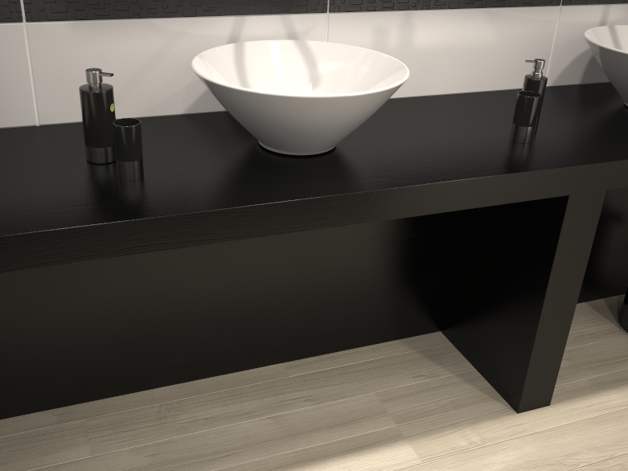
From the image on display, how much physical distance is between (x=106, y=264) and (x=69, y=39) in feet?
2.05

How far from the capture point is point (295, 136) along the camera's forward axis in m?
1.74

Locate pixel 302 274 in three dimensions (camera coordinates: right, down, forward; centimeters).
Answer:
(-4, 13, 230)

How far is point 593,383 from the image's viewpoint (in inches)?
95.9

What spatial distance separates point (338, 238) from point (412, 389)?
1.83ft

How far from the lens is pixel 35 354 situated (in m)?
2.07

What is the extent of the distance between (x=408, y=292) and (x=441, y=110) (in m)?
0.65

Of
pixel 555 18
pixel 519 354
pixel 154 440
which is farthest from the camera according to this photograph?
pixel 555 18

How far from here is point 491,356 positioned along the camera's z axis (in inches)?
93.4

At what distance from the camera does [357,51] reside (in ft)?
6.67

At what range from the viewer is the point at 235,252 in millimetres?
2170

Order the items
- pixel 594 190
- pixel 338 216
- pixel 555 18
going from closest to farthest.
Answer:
1. pixel 338 216
2. pixel 594 190
3. pixel 555 18

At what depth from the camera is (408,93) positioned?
237 cm

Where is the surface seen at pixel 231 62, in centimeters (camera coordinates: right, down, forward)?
(-23, -48, 197)

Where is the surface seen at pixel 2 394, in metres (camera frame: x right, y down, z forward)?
(-0.92, 0.47, 2.08)

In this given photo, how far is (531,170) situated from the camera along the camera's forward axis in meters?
1.84

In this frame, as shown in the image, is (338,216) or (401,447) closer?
(338,216)

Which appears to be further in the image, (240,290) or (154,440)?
(240,290)

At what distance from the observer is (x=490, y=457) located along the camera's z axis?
6.90 ft

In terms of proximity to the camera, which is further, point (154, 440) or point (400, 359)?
point (400, 359)

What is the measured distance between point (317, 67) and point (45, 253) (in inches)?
38.6

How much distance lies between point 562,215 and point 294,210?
2.62 feet

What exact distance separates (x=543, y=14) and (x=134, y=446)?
75.4 inches
